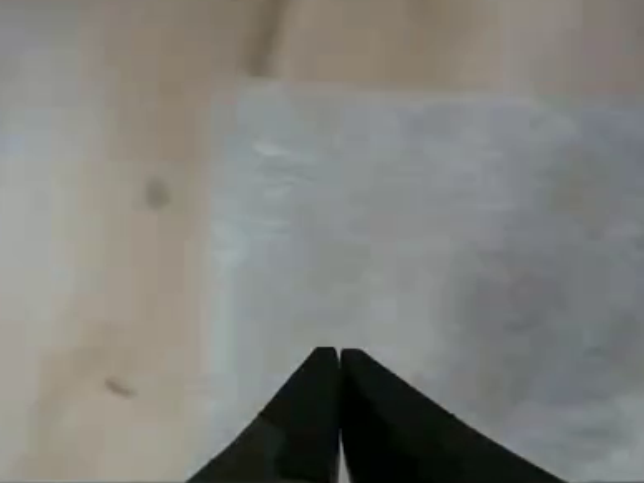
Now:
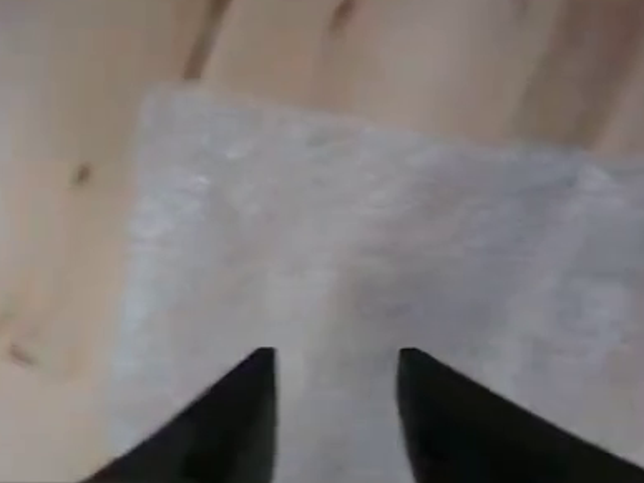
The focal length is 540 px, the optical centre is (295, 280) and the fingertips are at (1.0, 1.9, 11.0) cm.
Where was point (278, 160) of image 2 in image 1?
[369, 153]
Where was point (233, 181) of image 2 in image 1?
[319, 182]
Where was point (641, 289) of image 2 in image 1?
out of view
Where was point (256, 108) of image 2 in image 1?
[340, 97]
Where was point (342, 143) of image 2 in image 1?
[447, 125]
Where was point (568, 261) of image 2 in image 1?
out of view
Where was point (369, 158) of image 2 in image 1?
[481, 140]
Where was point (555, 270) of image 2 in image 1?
out of view
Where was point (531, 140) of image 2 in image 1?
out of view
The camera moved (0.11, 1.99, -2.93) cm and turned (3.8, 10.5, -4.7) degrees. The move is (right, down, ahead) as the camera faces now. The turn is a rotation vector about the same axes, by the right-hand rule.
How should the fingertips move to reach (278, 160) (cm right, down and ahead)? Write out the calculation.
In image 1: (369, 153)
Lens distortion: small
Without the rotation = (369, 153) rotated by (-3.8, -10.5, 4.7) degrees = (278, 194)
Disparity in y = 194 - 160 = 34 px
Pixels from centre = 194 - 280 = -86 px
Depth = (focal length × move down - pixels from centre × move ahead) / disparity = (540 × 1.99 - (-86) × (-2.93)) / 34 = (1074.6 - 251.98) / 34 = 822.62 / 34 = 24.2 cm
Right of the camera = (x - centre x) × depth / focal length = (278 - 295) × 24.2 / 540 = -0.8 cm
Down from the camera = (y - centre y) × depth / focal length = (160 - 280) × 24.2 / 540 = -5.4 cm
From the fingertips = (right, down, depth) - fingertips = (-0.8, -5.4, 24.2) - (1.0, 1.9, 11.0) = (-1.8, -7.3, 13.2) cm
Between the fingers? no
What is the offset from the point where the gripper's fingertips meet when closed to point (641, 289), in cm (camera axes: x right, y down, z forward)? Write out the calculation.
In image 1: out of view, so can't triangulate
Depth by eye ≈ 21.7 cm
Right of the camera ≈ 14.1 cm
Down from the camera ≈ 0.4 cm
From the fingertips = (right, down, depth) - fingertips = (14.1, 0.4, 21.7) - (1.0, 1.9, 11.0) = (13.1, -1.5, 10.7) cm
Between the fingers? no
